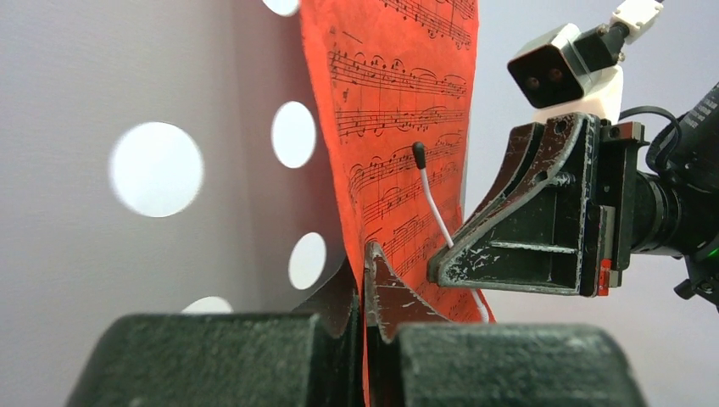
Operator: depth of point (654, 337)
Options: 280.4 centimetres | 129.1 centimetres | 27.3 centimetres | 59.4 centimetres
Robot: 59.4 centimetres
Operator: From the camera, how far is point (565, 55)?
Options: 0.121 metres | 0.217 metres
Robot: 0.217 metres
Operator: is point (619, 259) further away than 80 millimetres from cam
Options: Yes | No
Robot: Yes
